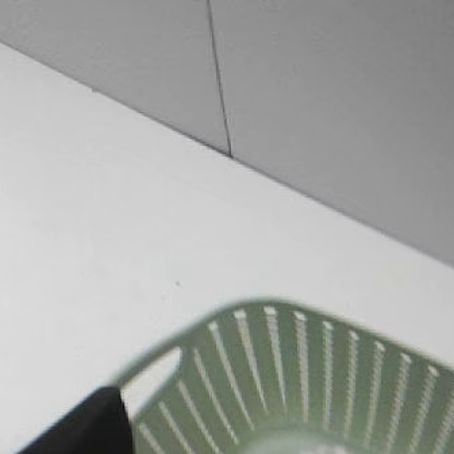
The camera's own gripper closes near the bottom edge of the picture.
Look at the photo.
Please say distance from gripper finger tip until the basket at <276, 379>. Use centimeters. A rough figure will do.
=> 15 cm
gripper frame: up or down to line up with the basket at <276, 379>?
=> down
